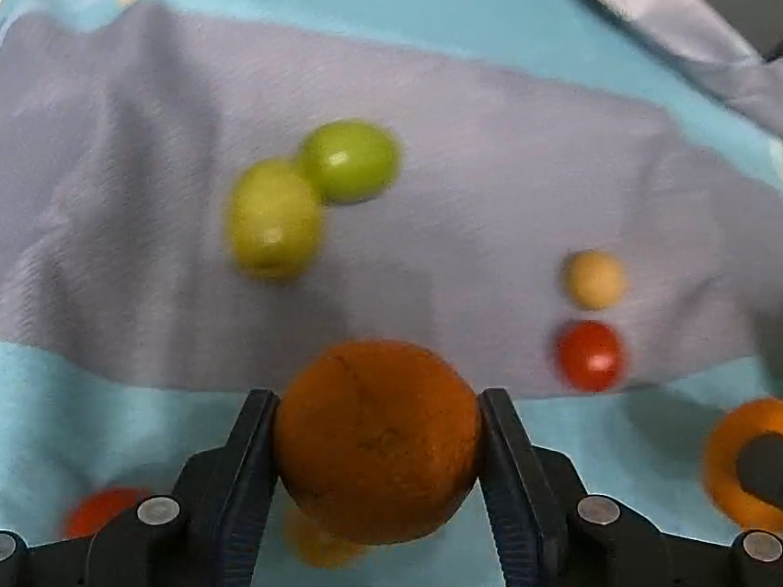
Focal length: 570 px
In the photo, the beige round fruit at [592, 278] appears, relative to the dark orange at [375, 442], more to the right.
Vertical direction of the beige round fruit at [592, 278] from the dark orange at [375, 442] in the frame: up
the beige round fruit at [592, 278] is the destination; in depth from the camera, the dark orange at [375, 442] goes farther
